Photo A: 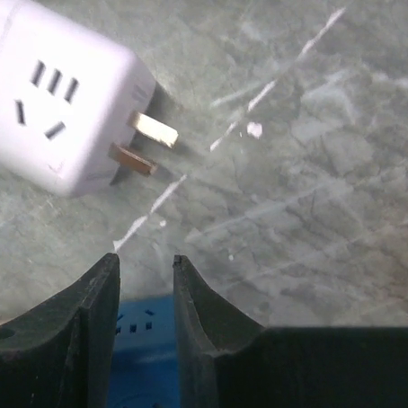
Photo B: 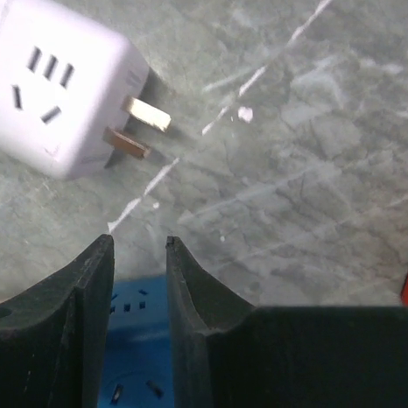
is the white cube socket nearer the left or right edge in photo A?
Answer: Left.
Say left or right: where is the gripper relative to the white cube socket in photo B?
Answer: Right.
